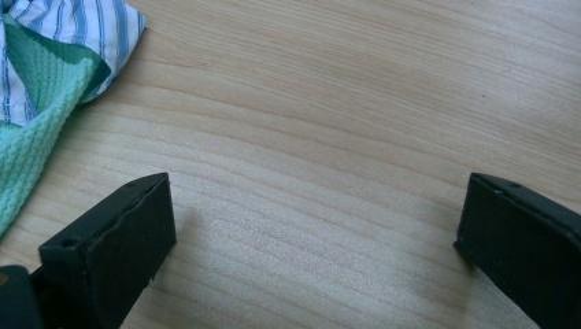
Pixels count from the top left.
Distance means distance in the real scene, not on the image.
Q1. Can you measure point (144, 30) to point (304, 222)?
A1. About 0.118 m apart.

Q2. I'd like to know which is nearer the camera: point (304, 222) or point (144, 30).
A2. Point (304, 222) sits closer.

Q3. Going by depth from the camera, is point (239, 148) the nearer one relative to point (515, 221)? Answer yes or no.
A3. no

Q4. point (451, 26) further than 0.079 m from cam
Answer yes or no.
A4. yes

